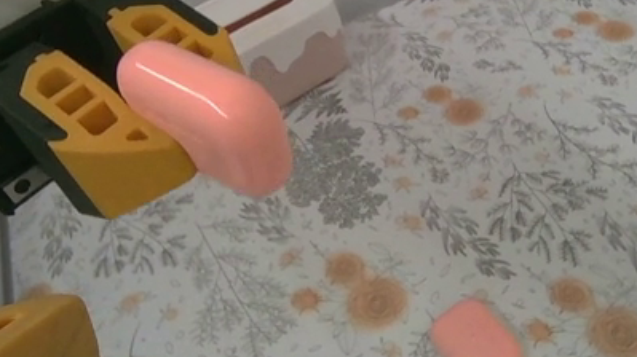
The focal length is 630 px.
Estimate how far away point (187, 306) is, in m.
0.49
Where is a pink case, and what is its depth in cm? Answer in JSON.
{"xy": [224, 117], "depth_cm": 17.1}
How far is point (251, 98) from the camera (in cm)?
17.6
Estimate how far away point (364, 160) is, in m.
0.59
